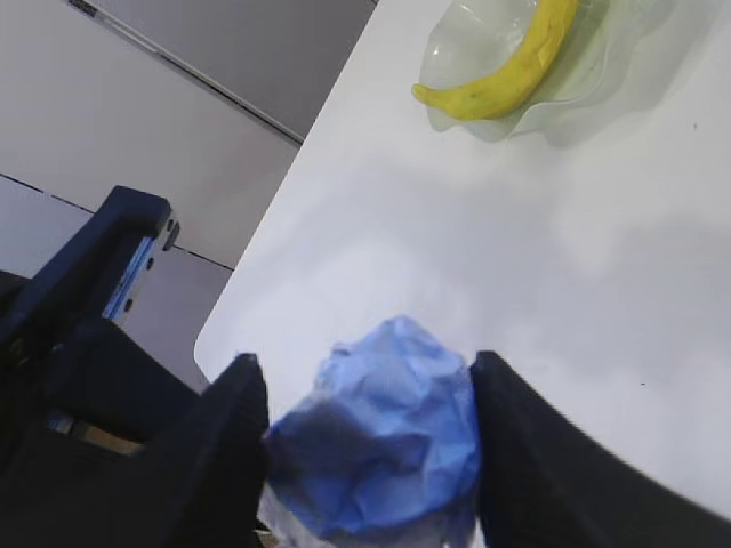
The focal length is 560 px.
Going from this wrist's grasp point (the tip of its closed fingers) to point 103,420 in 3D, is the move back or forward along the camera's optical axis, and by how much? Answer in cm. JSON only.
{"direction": "forward", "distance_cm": 2.3}

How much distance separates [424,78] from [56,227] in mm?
1032

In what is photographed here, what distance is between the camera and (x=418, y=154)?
1.991 feet

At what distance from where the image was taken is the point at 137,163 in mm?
1277

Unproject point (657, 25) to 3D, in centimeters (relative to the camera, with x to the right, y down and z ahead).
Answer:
(22.8, -17.9, 44.4)

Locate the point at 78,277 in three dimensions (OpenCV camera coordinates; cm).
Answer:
(-8.4, 0.7, 16.4)

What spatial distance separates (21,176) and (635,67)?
1.211 meters

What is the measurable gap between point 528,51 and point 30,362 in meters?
0.454

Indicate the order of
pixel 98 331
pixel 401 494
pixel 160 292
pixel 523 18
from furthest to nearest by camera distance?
pixel 160 292 → pixel 523 18 → pixel 98 331 → pixel 401 494

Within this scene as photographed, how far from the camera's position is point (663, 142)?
1.321 ft

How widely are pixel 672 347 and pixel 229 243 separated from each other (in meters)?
1.283

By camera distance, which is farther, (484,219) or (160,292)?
(160,292)

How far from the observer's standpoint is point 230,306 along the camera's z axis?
79.5 cm

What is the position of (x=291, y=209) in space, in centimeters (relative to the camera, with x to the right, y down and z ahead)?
(-10.5, -6.1, 77.3)

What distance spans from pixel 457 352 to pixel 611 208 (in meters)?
0.163

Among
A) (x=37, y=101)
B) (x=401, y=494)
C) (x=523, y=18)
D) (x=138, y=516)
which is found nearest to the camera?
(x=138, y=516)

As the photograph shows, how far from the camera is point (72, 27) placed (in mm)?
1097

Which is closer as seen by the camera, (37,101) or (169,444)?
(169,444)

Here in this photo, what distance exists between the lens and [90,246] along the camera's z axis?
0.169 meters

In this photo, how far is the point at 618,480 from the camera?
0.239 feet

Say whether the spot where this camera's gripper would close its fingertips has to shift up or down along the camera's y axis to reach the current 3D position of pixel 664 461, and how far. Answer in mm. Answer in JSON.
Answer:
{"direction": "down", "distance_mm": 94}

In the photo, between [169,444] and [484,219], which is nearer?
[169,444]

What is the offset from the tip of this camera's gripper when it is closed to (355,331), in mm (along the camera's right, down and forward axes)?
(-11, 54, 449)

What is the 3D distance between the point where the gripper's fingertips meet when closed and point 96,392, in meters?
0.073

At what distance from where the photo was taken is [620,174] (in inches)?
16.38

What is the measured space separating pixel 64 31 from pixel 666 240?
45.11 inches

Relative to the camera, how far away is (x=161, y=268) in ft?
4.736
